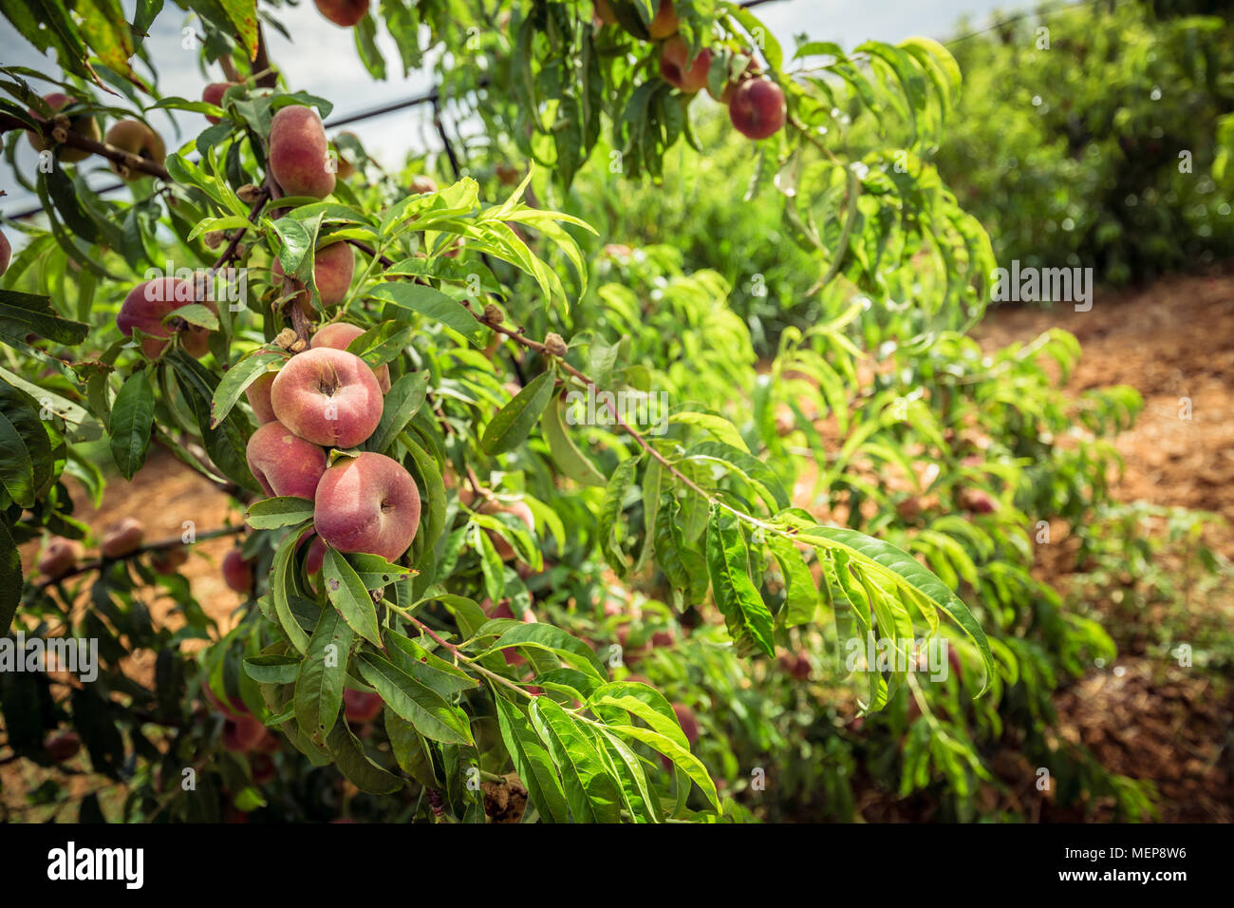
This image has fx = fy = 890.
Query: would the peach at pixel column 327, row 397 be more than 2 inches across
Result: Yes.
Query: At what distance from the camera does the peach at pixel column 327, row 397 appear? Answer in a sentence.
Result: From the lens, the peach at pixel column 327, row 397 is about 19.8 inches away.
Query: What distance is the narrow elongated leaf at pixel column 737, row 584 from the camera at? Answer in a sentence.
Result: The camera sees the narrow elongated leaf at pixel column 737, row 584 at a depth of 23.3 inches.
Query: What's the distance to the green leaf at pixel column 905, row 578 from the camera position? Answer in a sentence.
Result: Along the camera's viewing axis, the green leaf at pixel column 905, row 578 is 21.7 inches out.
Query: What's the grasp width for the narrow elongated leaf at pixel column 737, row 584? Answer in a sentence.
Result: The estimated width of the narrow elongated leaf at pixel column 737, row 584 is 1.1 inches.
